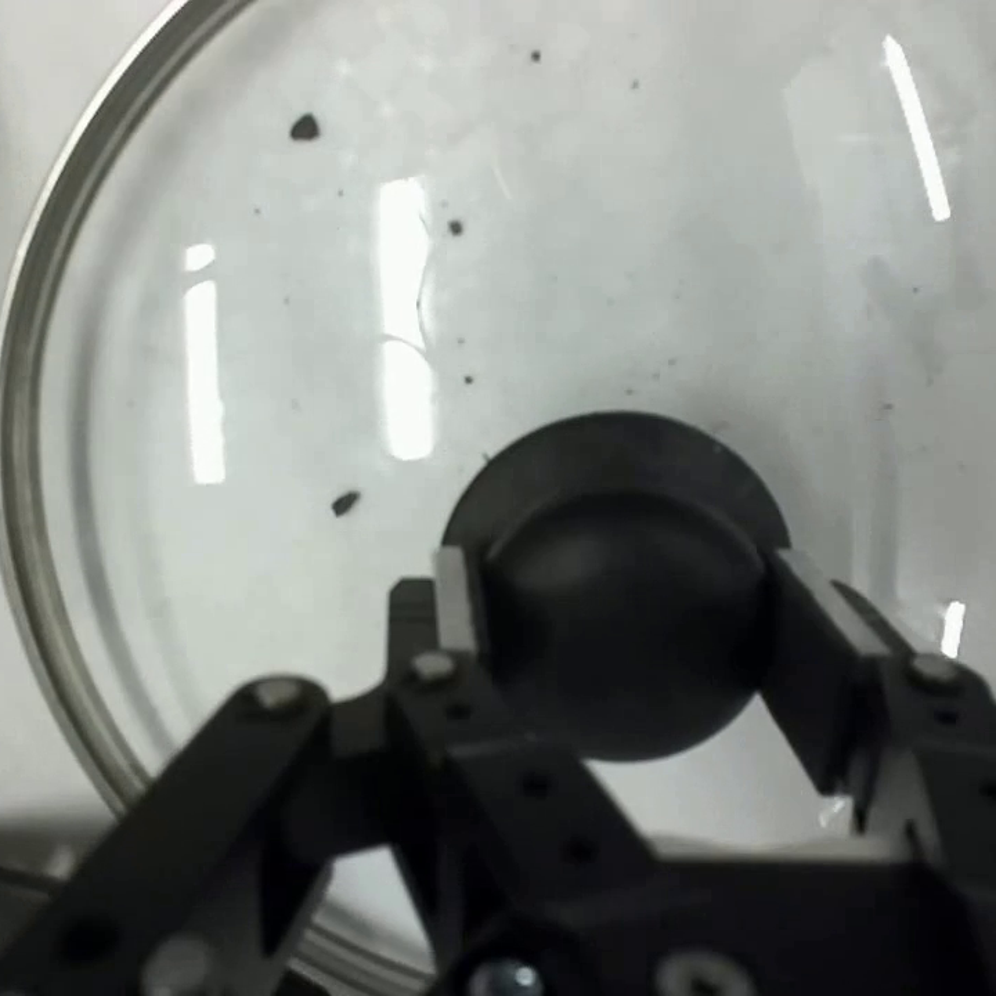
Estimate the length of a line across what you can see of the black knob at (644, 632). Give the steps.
Real span ≈ 5.7 cm
Opposite edges: (581, 417), (680, 751)
Span in pixels = √((680 − 581)² + (751 − 417)²) = 348 px
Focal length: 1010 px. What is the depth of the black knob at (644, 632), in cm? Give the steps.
Distance from the camera = focal length × real span ÷ span in pixels = 1010 × 5.7 ÷ 348 = 16.5 cm
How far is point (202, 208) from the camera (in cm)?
21.5
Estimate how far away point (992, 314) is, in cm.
19.6
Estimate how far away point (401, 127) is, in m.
0.204
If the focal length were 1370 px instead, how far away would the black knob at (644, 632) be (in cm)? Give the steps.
Distance from the camera = focal length × real span ÷ span in pixels = 1370 × 5.7 ÷ 348 = 22.4 cm
